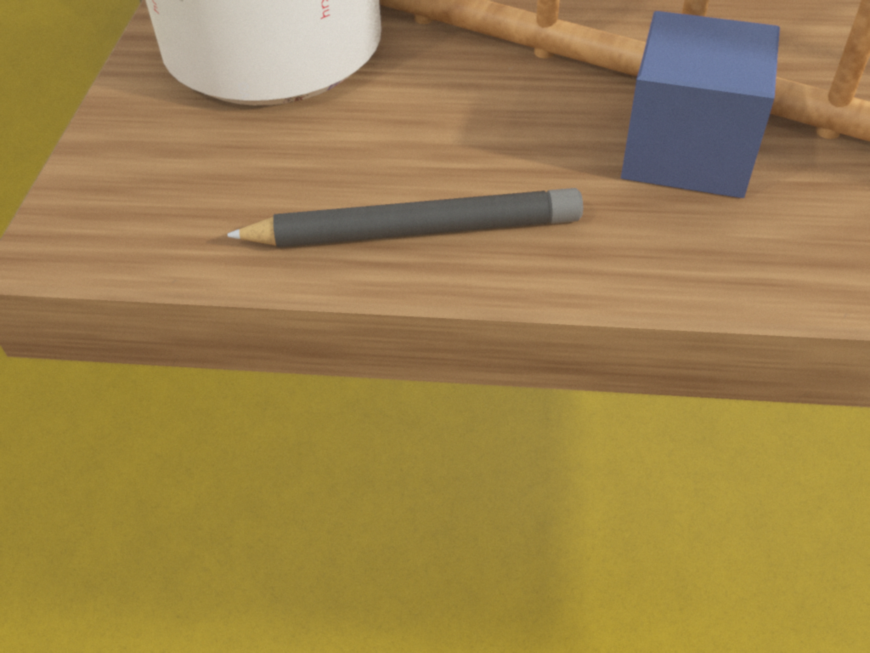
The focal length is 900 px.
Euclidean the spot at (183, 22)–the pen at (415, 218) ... 0.092 m
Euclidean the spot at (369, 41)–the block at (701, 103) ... 0.108 m
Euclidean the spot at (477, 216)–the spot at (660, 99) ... 0.055 m
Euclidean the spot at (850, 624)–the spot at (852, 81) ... 0.934 m
